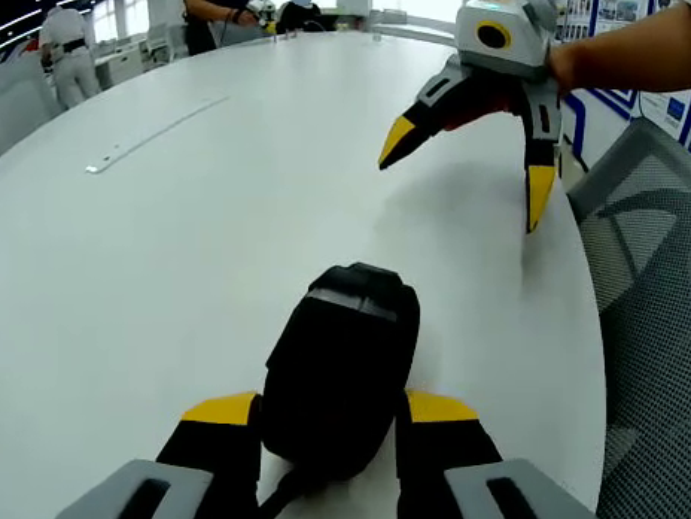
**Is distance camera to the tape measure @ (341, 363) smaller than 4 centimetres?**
no

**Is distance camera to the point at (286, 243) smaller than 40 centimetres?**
yes

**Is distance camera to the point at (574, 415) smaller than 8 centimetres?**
no

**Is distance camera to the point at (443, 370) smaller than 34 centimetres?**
yes

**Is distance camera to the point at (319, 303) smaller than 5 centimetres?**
no

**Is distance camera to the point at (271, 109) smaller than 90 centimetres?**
yes

